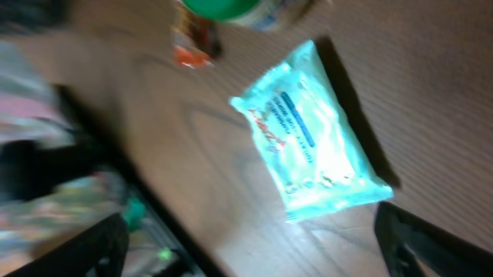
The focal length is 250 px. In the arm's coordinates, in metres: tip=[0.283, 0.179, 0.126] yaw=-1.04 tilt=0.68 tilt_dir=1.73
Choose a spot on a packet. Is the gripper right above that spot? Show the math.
Packet: at (327, 181)
Spot straight below the gripper: (336, 161)
Gap right in the image ≈ -0.007 m
Gap up in the image ≈ -0.017 m
Image right, in the arm's axes = (cos(yaw), sin(yaw)) = (cos(-1.04), sin(-1.04)) = (0.506, -0.862)
Image up, in the arm's axes = (-sin(yaw), cos(yaw)) = (0.862, 0.506)
Move = gap right × image right + gap up × image up = -0.007 × (0.506, -0.862) + (-0.017) × (0.862, 0.506) = (-0.018, -0.003) m
Target = tip + move = (0.283, 0.179) + (-0.018, -0.003) = (0.265, 0.176) m
Length of the move = √((-0.018)² + (-0.003)²) = 0.018 m
Lined up (within 0.02 m)? 0.018 < 0.02, so yes
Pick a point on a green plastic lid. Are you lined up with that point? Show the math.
Green plastic lid: at (212, 12)
Spot straight below the gripper: (336, 161)
Gap right in the image ≈ -0.068 m
Gap up in the image ≈ 0.100 m
Image right, in the arm's axes = (cos(yaw), sin(yaw)) = (cos(-1.04), sin(-1.04)) = (0.506, -0.862)
Image up, in the arm's axes = (-sin(yaw), cos(yaw)) = (0.862, 0.506)
Move = gap right × image right + gap up × image up = -0.068 × (0.506, -0.862) + 0.100 × (0.862, 0.506) = (0.052, 0.109) m
Target = tip + move = (0.283, 0.179) + (0.052, 0.109) = (0.335, 0.288) m
Length of the move = √(0.052² + 0.109²) = 0.121 m
Lined up (within 0.02 m)? 0.121 ≥ 0.02, so no
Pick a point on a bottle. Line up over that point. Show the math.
Bottle: at (260, 15)
Spot straight below the gripper: (336, 161)
Gap right in the image ≈ -0.049 m
Gap up in the image ≈ 0.102 m
Image right, in the arm's axes = (cos(yaw), sin(yaw)) = (cos(-1.04), sin(-1.04)) = (0.506, -0.862)
Image up, in the arm's axes = (-sin(yaw), cos(yaw)) = (0.862, 0.506)
Move = gap right × image right + gap up × image up = -0.049 × (0.506, -0.862) + 0.102 × (0.862, 0.506) = (0.063, 0.094) m
Target = tip + move = (0.283, 0.179) + (0.063, 0.094) = (0.346, 0.273) m
Length of the move = √(0.063² + 0.094²) = 0.113 m
Lined up before moving (within 0.02 m)? 0.113 ≥ 0.02, so no
